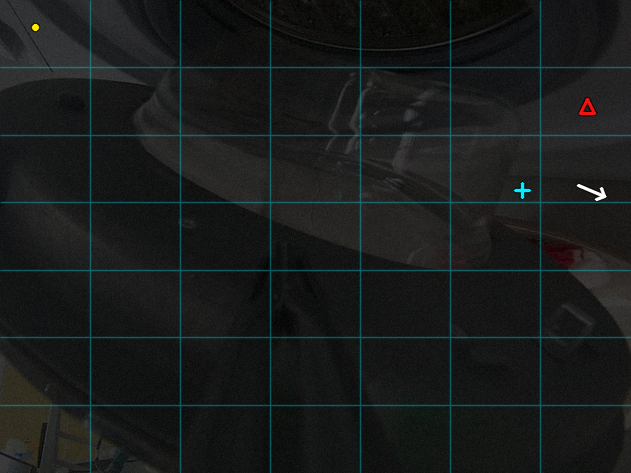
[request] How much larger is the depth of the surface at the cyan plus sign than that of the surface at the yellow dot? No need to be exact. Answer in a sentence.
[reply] The surface at the cyan plus sign is farther from the camera than the surface at the yellow dot by 13 in.
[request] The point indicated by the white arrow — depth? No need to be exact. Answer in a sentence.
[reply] The point indicated by the white arrow is at a depth of 20 in.
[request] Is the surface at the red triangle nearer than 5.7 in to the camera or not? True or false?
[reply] False
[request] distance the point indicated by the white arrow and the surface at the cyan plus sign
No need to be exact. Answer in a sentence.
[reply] The real-world distance between the point indicated by the white arrow and the surface at the cyan plus sign is approximately 4 in.
